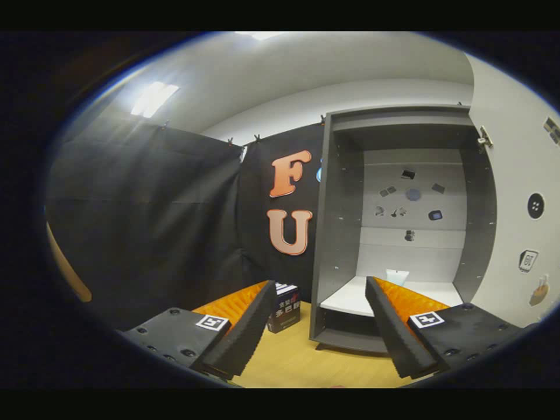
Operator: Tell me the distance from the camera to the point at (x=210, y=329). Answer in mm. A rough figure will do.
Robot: 71 millimeters.
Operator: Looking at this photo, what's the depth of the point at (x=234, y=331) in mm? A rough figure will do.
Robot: 77 millimeters.
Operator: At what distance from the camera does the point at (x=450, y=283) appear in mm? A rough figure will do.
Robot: 433 millimeters.
